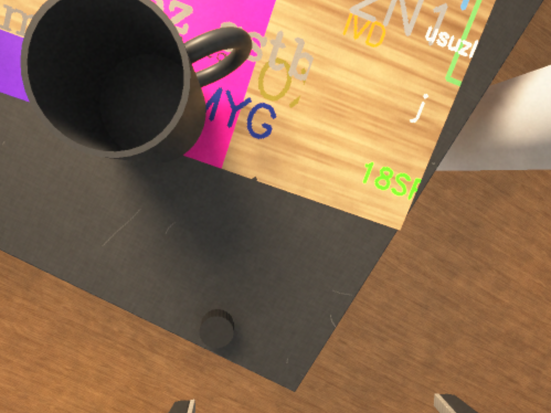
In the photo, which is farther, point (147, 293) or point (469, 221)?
point (469, 221)

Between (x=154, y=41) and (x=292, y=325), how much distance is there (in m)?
0.228

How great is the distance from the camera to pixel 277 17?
229mm

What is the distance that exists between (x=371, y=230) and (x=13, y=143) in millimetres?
276

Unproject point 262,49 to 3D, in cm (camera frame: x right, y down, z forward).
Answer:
(-1.0, -11.2, 23.0)

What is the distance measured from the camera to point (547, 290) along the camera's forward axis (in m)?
1.073

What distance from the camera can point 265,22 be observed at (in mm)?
228

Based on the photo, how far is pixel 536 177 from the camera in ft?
3.354

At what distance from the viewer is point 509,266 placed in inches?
41.15

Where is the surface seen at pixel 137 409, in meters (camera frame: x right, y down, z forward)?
(-0.445, 0.653, 0.934)

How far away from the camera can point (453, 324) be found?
1043 millimetres

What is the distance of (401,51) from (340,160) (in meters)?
0.089

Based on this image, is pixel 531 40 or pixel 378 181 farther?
pixel 531 40

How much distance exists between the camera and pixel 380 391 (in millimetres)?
1037

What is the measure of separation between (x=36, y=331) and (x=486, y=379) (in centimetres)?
146.6

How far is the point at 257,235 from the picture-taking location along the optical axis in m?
0.244
